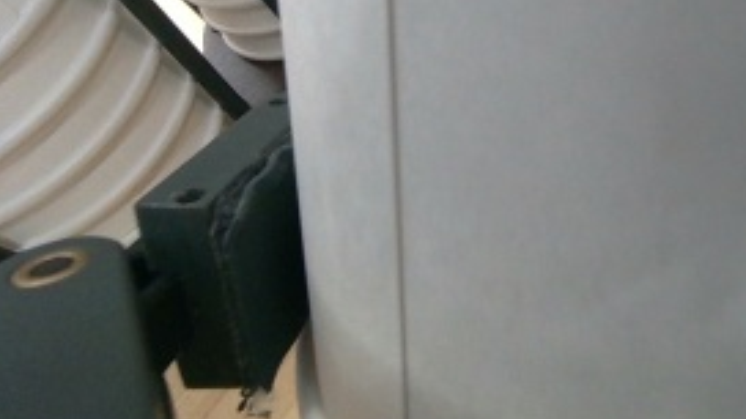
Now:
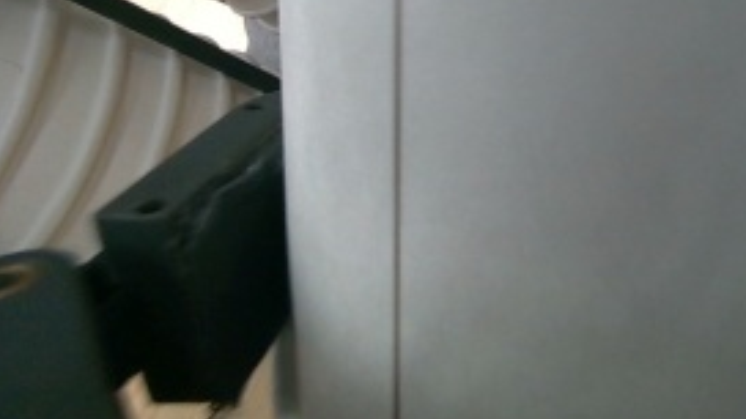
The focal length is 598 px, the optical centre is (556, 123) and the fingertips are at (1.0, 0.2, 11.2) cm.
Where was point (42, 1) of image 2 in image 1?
out of view
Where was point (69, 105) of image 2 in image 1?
[48, 62]
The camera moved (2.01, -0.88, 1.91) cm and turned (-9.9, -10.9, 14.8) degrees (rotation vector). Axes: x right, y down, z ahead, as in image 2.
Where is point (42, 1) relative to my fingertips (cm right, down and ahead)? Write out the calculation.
In image 1: out of view, so can't triangulate
Depth: about 14.5 cm
Right of the camera = (x - centre x) * depth / focal length = (42 - 556) * 14.5 / 598 = -12.5 cm
Down from the camera = (y - centre y) * depth / focal length = (1 - 123) * 14.5 / 598 = -3.0 cm
Offset = (right, down, depth) - fingertips = (-12.5, -3.0, 14.5) - (1.0, 0.2, 11.2) = (-13.5, -3.2, 3.3) cm
Between the fingers? no
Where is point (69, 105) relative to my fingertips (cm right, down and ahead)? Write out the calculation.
In image 1: (48, 62)
Lens distortion: small
Without the rotation = (48, 62) rotated by (9.9, 10.9, -14.8) degrees = (201, 76)
Parallax in x = 201 - 69 = 132 px
Pixels from centre = 201 - 556 = -355 px
Depth = (focal length * move right - pixels from centre * move ahead) / parallax = (598 * 2.01 - (-355) * 1.91) / 132 = (1201.98 - (-678.05)) / 132 = 1880.03 / 132 = 14.2 cm
Right of the camera = (x - centre x) * depth / focal length = (69 - 556) * 14.2 / 598 = -11.6 cm
Down from the camera = (y - centre y) * depth / focal length = (105 - 123) * 14.2 / 598 = -0.4 cm
Offset = (right, down, depth) - fingertips = (-11.6, -0.4, 14.2) - (1.0, 0.2, 11.2) = (-12.6, -0.6, 3.0) cm
Between the fingers? no
